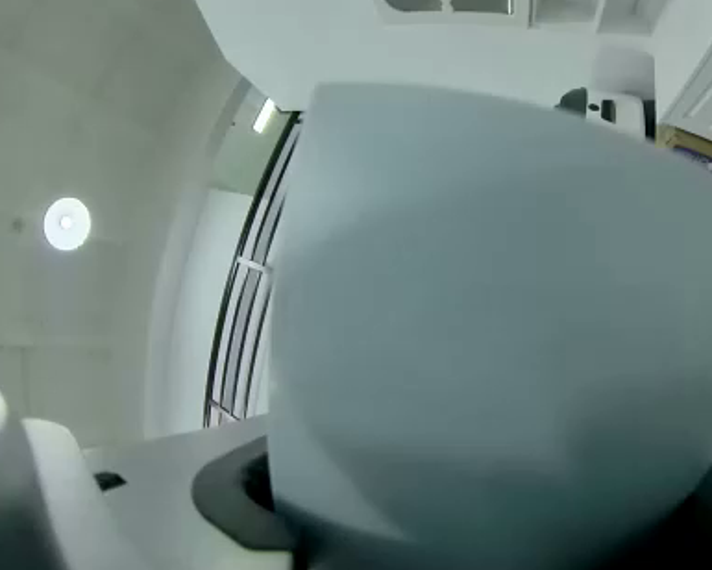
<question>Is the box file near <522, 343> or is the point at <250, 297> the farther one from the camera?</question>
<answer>The point at <250, 297> sits farther back.</answer>
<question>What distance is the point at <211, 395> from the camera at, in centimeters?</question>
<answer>243.4 centimeters or so.</answer>
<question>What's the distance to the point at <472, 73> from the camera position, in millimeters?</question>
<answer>Maybe 1272 millimeters.</answer>
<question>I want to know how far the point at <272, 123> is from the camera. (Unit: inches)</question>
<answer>The depth is 134.3 inches.</answer>
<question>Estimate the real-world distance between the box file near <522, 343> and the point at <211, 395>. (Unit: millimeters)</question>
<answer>2889 millimeters or so.</answer>
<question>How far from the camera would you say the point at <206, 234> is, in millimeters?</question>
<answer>It's about 3021 millimeters away.</answer>
